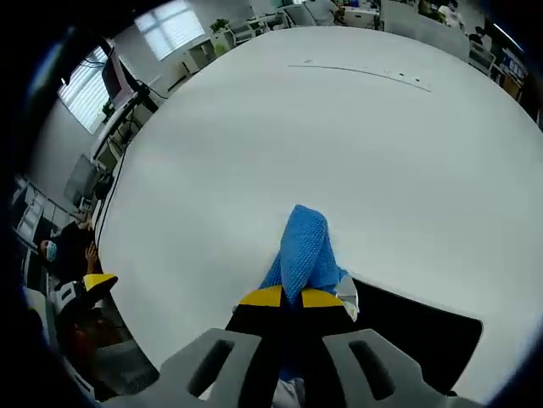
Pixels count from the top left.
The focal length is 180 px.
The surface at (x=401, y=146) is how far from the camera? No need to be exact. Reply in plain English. The surface at (x=401, y=146) sits about 6in away.
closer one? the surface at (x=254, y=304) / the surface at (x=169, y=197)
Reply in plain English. The nearer one is the surface at (x=254, y=304).
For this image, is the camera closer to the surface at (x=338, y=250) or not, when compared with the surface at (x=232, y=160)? Yep.
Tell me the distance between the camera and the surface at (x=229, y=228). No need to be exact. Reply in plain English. The camera is 7in from the surface at (x=229, y=228).
